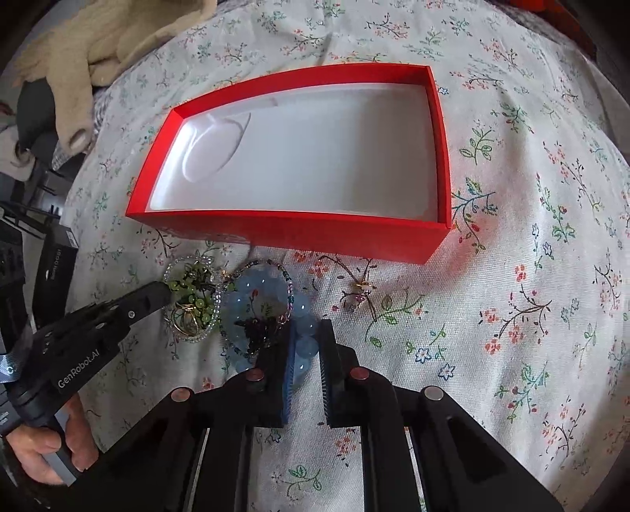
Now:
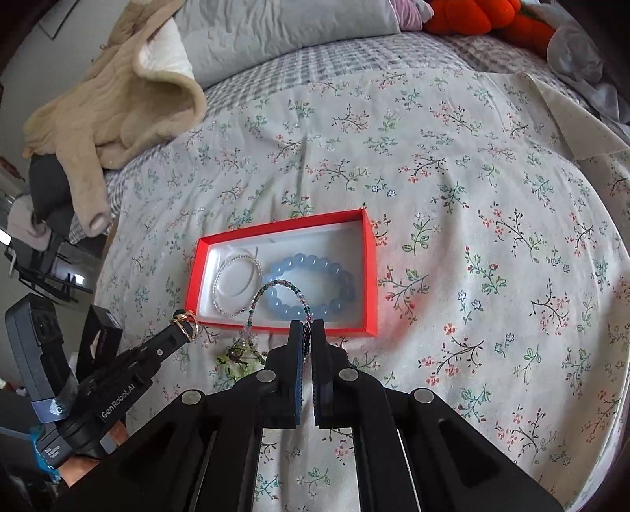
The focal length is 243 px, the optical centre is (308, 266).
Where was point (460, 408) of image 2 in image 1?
[514, 391]
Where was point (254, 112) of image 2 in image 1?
[271, 8]
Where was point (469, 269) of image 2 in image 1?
[541, 201]
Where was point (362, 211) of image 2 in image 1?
[427, 69]
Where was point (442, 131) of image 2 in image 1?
[493, 63]
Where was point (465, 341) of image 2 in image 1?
[533, 296]
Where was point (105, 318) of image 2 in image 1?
[63, 237]
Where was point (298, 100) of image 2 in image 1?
[327, 1]
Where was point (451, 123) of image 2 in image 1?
[502, 60]
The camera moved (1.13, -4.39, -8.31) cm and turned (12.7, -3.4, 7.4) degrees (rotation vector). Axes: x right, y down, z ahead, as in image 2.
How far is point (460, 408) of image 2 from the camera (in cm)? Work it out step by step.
Same point in image 1: (514, 391)
Lens distortion: too large to triangulate
Depth by eye ~ 14.9 cm
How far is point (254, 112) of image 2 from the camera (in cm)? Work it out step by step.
Same point in image 1: (271, 8)
Lens distortion: too large to triangulate
Depth by eye ~ 36.0 cm
